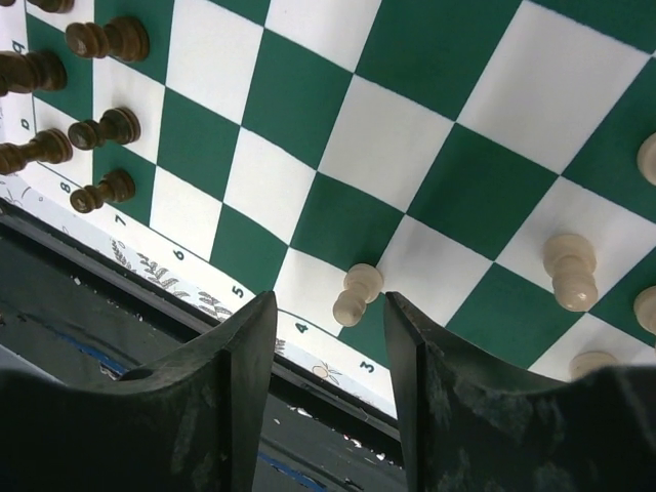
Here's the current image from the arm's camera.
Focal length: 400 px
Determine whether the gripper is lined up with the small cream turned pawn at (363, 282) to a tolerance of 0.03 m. yes
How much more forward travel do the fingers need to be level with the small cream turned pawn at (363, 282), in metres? The small cream turned pawn at (363, 282) is 0.013 m ahead.
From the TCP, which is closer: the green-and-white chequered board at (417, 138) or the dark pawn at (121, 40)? Closer one's the green-and-white chequered board.
